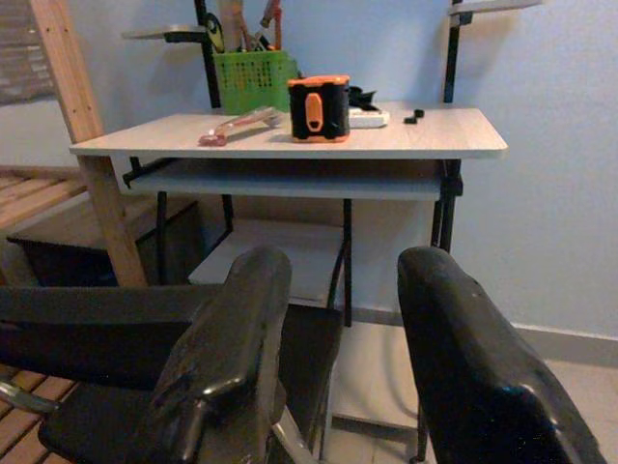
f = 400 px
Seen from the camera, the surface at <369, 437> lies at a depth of ninety-three centimetres.
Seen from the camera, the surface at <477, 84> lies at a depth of eighty-five centimetres.
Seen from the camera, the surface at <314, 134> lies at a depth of fifty-seven centimetres.
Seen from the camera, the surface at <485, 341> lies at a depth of six centimetres.
